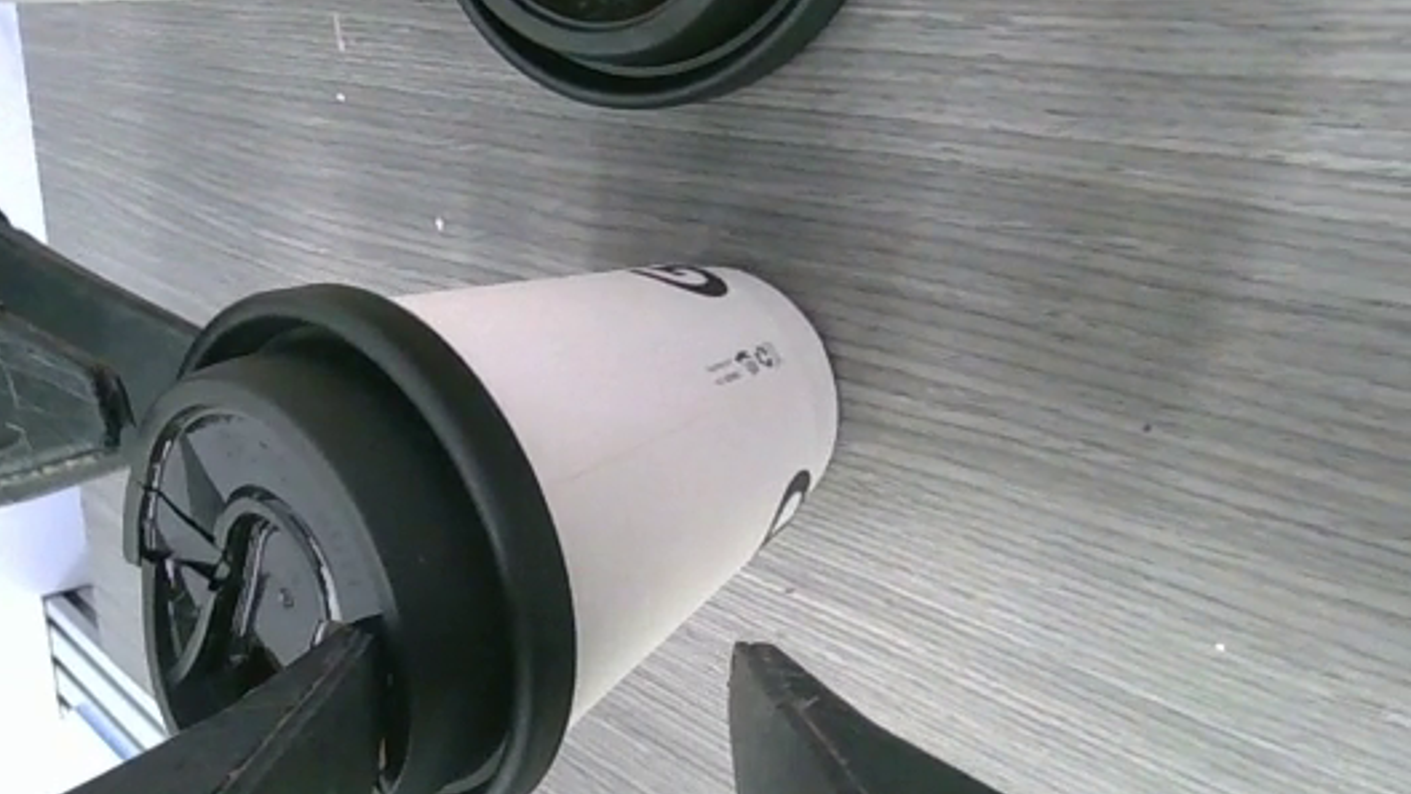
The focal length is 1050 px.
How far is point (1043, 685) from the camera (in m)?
0.21
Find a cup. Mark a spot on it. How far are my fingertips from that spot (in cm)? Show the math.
Where the fingertips would meet: at (553, 670), depth ≈ 14.9 cm
Cup: at (511, 477), depth ≈ 13.5 cm
Ahead = object depth - fingertip depth = 13.5 - 14.9 = -1.4 cm
Right of the fingertips ≈ -0.5 cm
Down from the fingertips ≈ -2.7 cm
Straight-line distance = sqrt(ahead^2 + right^2 + down^2) = sqrt((-1.4)^2 + (-0.5)^2 + (-2.7)^2) = 3.1 cm
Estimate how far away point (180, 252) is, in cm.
40.7
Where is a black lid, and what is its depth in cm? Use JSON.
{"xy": [626, 4], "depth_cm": 18.7}
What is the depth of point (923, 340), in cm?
20.6
